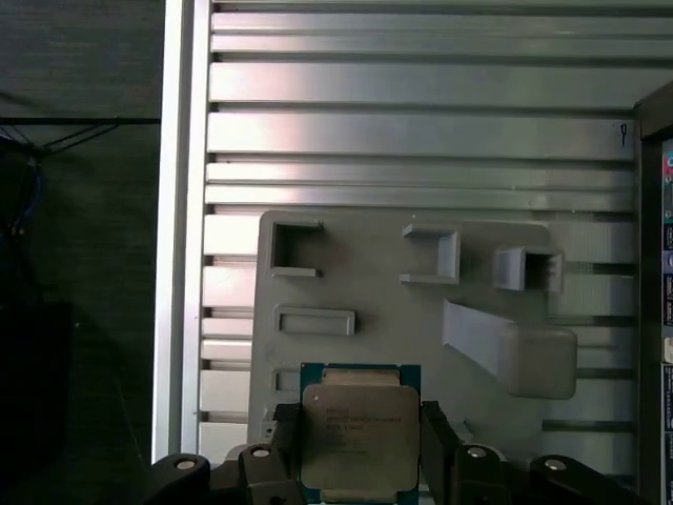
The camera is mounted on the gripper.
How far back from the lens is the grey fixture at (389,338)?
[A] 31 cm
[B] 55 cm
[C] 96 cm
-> [A] 31 cm
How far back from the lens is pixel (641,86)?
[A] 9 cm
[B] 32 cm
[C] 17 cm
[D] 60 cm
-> [B] 32 cm
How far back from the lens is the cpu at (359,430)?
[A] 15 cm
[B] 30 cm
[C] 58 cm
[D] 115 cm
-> [A] 15 cm
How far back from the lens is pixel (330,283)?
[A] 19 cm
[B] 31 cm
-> [B] 31 cm
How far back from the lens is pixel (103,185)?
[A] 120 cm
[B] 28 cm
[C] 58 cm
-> [A] 120 cm
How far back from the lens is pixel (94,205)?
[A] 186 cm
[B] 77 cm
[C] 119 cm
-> [C] 119 cm
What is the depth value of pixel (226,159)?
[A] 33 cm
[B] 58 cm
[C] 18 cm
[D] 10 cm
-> [A] 33 cm
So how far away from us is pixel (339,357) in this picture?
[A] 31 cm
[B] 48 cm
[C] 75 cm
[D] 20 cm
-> [A] 31 cm
